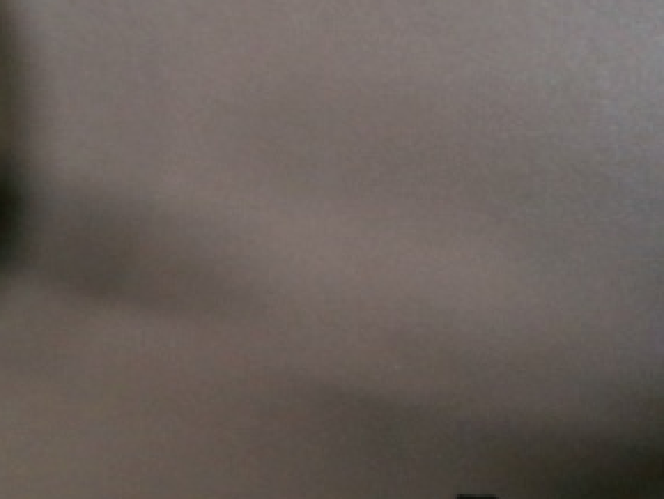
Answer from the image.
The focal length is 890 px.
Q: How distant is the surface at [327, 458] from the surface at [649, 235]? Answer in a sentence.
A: The actual distance between the surface at [649, 235] and the surface at [327, 458] is close to 11.7 cm.
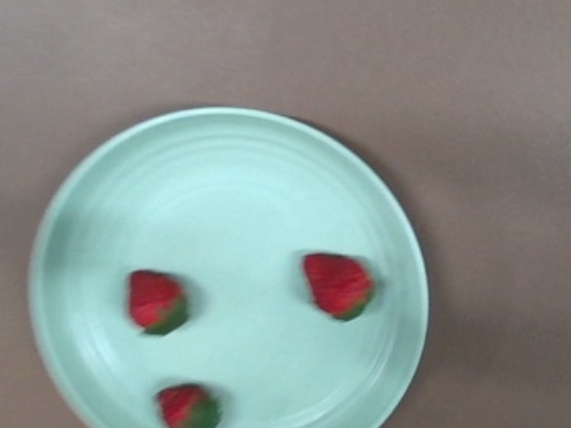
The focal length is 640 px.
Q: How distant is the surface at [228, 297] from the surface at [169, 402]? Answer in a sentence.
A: The actual distance between the surface at [169, 402] and the surface at [228, 297] is close to 6.5 cm.
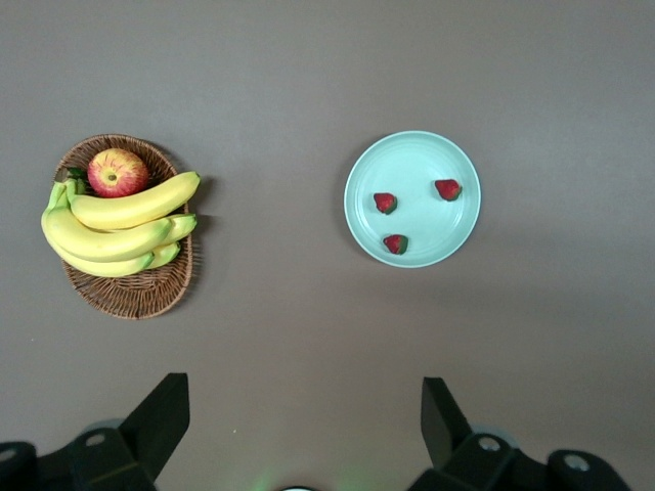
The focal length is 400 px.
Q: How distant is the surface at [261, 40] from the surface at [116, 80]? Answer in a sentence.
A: The actual distance between the surface at [116, 80] and the surface at [261, 40] is close to 22.1 cm.
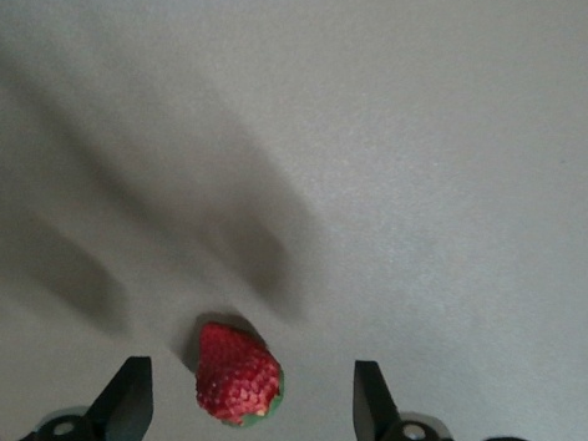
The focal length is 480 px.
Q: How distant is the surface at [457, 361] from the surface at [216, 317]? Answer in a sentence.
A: The actual distance between the surface at [216, 317] and the surface at [457, 361] is close to 10.4 cm.
